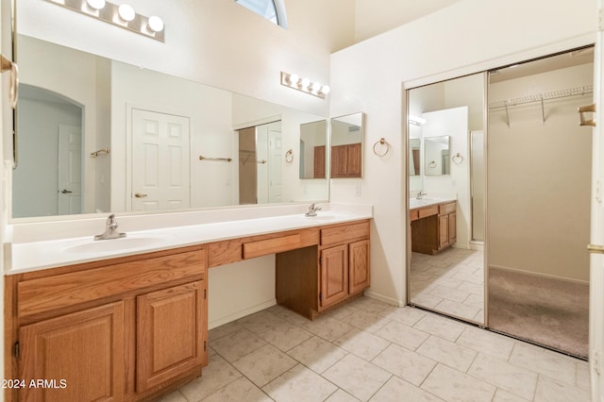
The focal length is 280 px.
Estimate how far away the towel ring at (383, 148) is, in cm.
264.5
